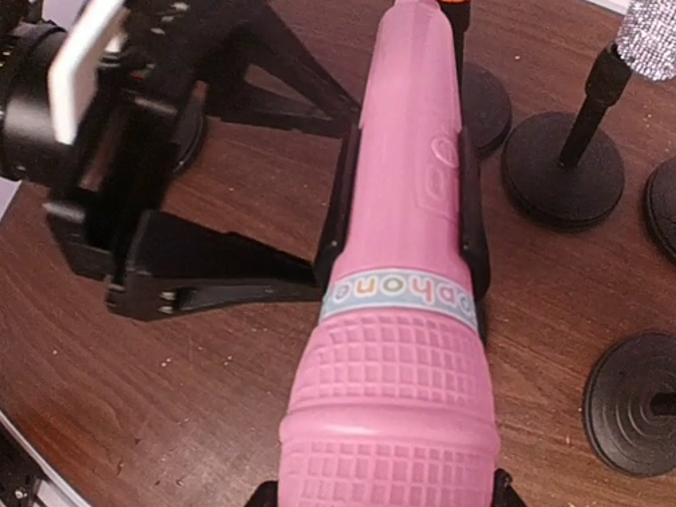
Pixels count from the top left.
* **farthest of the surface at 465,98 and the surface at 450,488:** the surface at 465,98
* **spatial distance the surface at 12,471 to the surface at 11,353:** 12.7 cm
* **the surface at 12,471 distance from lens:** 34.4 cm
* **the surface at 592,99 depth estimate:** 25.0 cm
* **the surface at 412,410 depth value:** 7.4 cm
* **the surface at 633,474 depth from viewpoint:** 25.3 cm
* **range to the surface at 11,353:** 40.4 cm
* **the surface at 412,410 to the surface at 633,474 dist:** 29.9 cm
